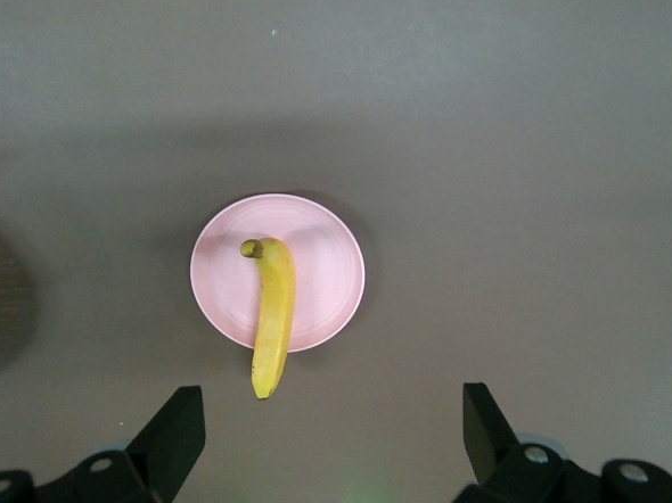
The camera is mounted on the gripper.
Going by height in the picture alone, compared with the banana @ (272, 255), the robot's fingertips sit lower.
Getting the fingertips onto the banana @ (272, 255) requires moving 8 cm to the left, 0 cm up and 29 cm forward.
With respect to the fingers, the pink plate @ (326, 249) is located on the left.
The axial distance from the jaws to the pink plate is 35 cm.
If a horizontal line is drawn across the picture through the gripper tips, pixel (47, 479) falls below it.
